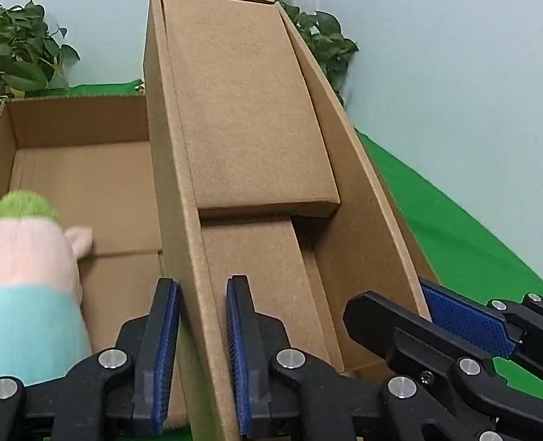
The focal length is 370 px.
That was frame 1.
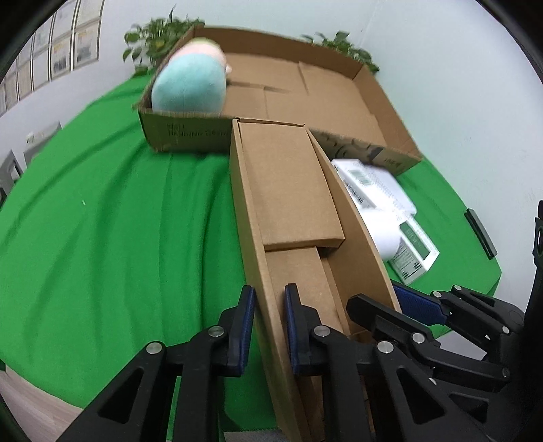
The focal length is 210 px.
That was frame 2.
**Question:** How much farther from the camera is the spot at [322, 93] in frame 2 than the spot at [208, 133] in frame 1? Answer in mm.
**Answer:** 225 mm

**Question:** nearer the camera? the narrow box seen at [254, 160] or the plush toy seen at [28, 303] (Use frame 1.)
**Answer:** The narrow box

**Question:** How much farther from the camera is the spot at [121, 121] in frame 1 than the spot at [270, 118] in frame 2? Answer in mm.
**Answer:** 108 mm

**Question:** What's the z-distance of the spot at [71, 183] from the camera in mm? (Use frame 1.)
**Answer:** About 381 mm

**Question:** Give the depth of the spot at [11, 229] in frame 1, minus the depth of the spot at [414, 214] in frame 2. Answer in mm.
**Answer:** -46 mm

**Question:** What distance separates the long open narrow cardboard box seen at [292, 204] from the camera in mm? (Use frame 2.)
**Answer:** About 160 mm

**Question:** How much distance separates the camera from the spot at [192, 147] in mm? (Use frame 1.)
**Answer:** About 146 mm

